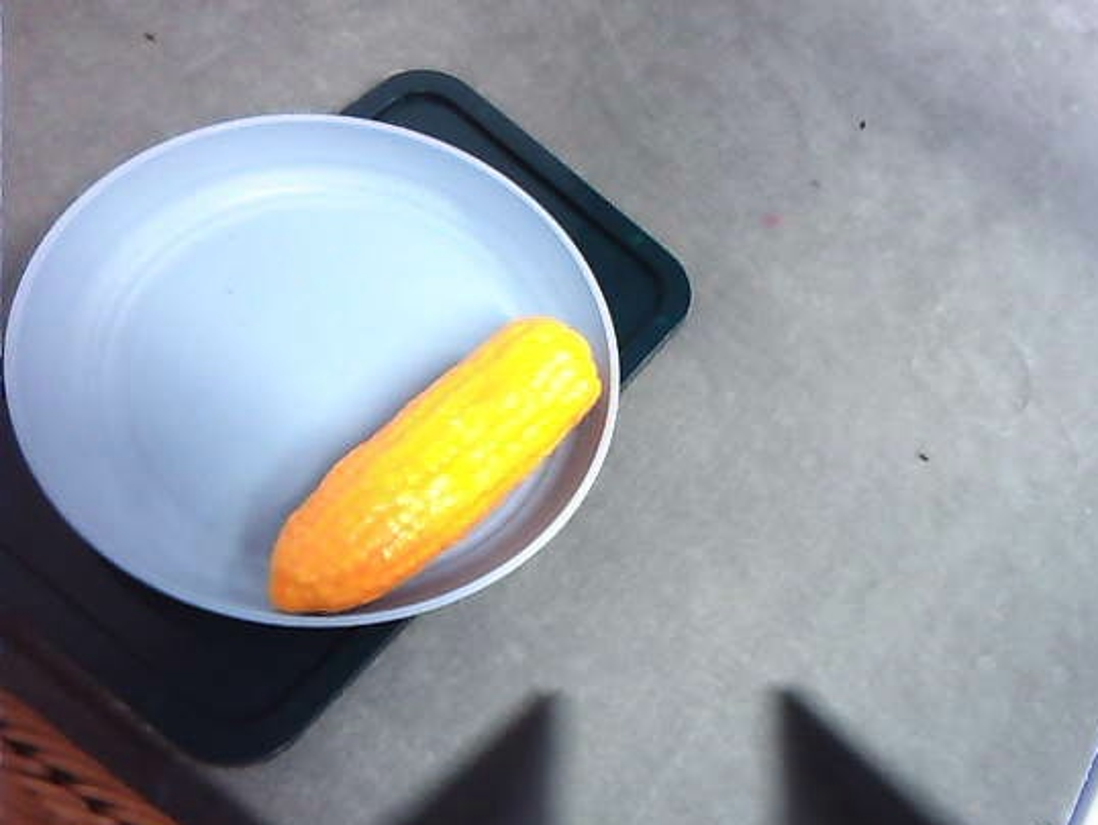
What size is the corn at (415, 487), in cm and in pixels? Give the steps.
Real span ~ 13.7 cm
Opposite edges: (276, 605), (587, 343)
Span in the image = sqrt((587 - 276)**2 + (605 - 343)**2) = 407 px
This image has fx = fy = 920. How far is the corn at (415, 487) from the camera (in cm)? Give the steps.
Depth = focal length * real span / span in the image = 920 * 13.7 / 407 = 31.0 cm
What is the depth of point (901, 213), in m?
0.477
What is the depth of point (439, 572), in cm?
32.4
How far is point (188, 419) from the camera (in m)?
0.333
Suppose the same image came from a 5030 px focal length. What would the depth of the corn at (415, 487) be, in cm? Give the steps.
Depth = focal length * real span / span in the image = 5030 * 13.7 / 407 = 169.3 cm
